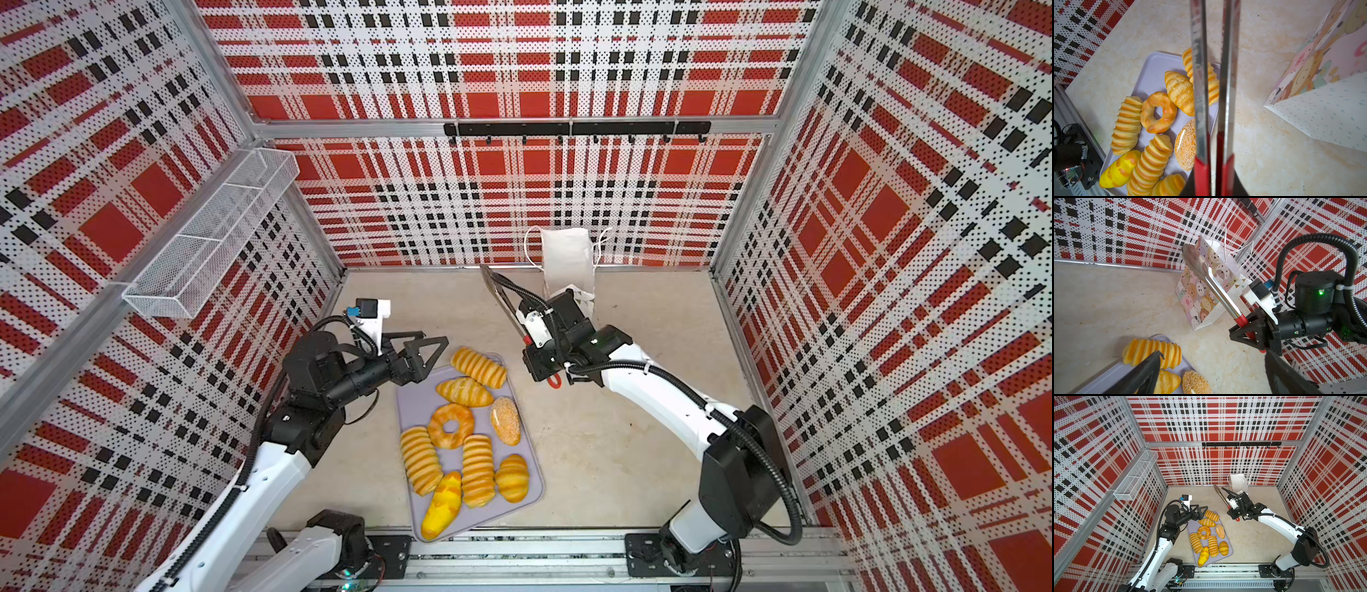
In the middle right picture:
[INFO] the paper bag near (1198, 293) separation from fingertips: 0.332m.
